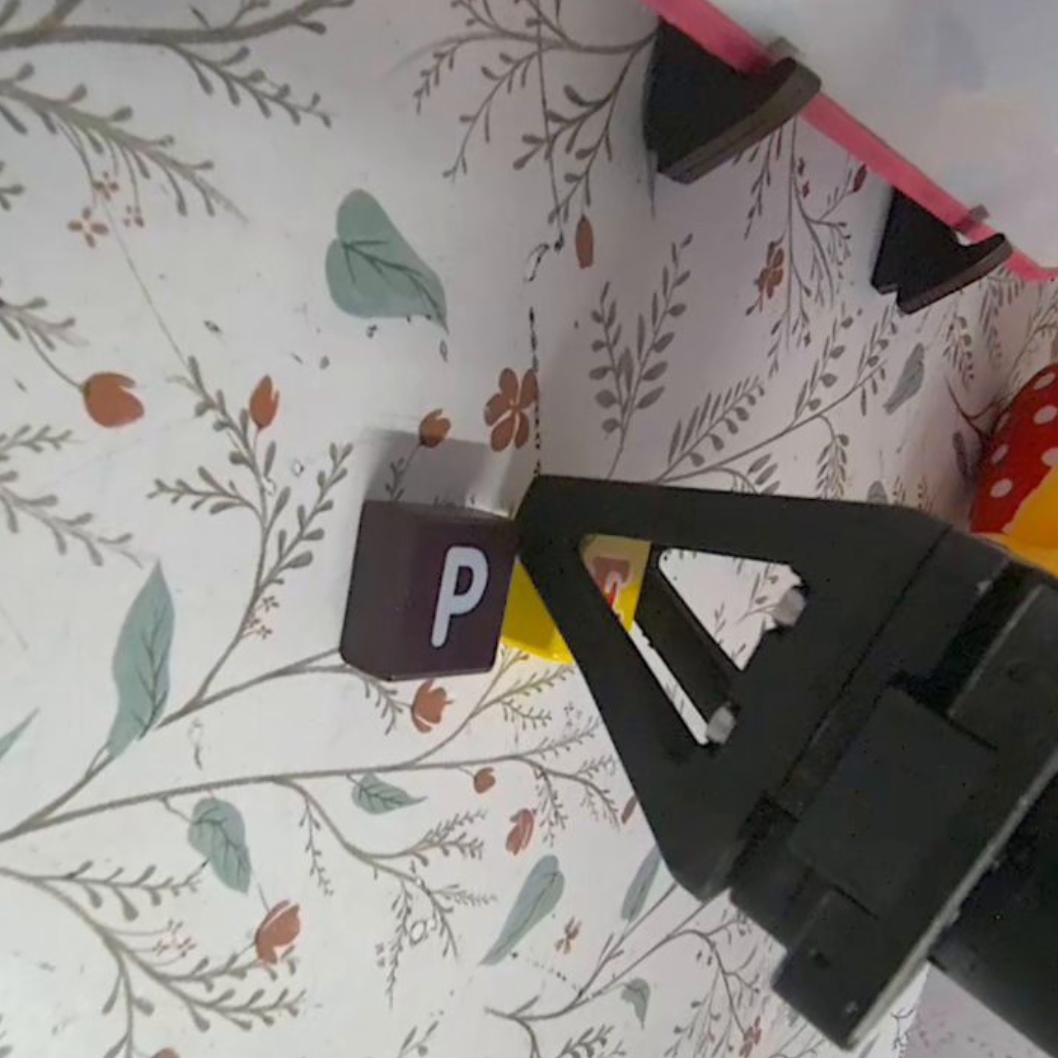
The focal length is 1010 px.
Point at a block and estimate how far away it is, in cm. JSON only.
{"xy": [430, 590], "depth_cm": 18.3}
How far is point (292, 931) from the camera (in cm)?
20.3
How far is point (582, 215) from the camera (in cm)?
20.5
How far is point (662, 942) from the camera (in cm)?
32.3
